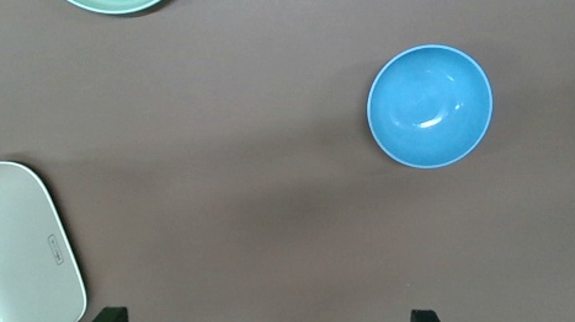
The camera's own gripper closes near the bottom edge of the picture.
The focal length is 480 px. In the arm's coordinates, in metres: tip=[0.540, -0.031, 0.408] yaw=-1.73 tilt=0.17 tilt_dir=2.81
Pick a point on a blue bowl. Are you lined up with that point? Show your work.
Blue bowl: pixel (430, 97)
Spot straight below the gripper: (302, 105)
Error right in the picture: about 0.147 m
Error up in the picture: about 0.009 m
Picture right, in the arm's axes = (cos(yaw), sin(yaw)) = (cos(-1.73), sin(-1.73)) = (-0.159, -0.987)
Picture up, in the arm's axes = (-sin(yaw), cos(yaw)) = (0.987, -0.159)
Move = error right * picture right + error up * picture up = 0.147 * (-0.159, -0.987) + 0.009 * (0.987, -0.159) = (-0.014, -0.147) m
New position = tip + move = (0.540, -0.031) + (-0.014, -0.147) = (0.526, -0.178) m
Distance to move = sqrt((-0.014)^2 + (-0.147)^2) = 0.148 m
Lined up (within 0.02 m)? 0.148 >= 0.02, so no
